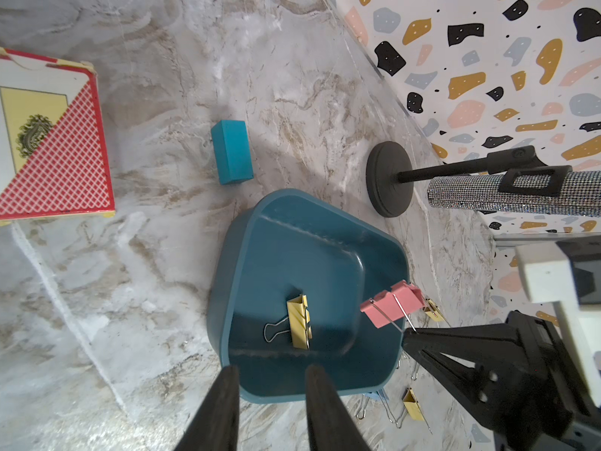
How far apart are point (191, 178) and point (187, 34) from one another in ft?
0.41

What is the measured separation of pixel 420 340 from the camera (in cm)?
21.5

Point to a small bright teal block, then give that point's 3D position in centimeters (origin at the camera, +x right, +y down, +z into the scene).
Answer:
(232,152), at (-6.2, -6.1, 22.4)

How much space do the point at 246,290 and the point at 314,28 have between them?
1.042ft

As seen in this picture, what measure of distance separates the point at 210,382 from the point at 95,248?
0.493ft

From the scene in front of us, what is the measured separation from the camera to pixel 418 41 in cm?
39.8

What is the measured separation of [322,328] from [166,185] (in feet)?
0.75

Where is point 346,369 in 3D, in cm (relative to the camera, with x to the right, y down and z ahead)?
(5.1, 15.6, 29.4)

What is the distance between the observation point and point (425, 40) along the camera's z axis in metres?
0.39

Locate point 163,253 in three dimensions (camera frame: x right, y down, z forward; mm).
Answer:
(-118, 23, 204)

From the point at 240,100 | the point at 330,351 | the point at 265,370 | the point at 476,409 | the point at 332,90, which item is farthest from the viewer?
the point at 332,90

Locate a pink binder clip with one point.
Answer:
[391,302]

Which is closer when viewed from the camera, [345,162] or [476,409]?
[476,409]

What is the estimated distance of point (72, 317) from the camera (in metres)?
0.16

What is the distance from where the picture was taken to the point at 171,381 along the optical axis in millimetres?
204

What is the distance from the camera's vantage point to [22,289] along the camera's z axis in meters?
0.15

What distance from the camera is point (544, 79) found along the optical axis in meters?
0.42

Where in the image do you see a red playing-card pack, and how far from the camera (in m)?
(34, 129), 0.140 m

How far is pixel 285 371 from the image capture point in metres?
0.24

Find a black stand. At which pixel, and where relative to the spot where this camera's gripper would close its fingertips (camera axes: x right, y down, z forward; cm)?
[388,177], offset (14.2, -12.1, 31.2)

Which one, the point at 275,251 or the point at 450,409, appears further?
the point at 450,409
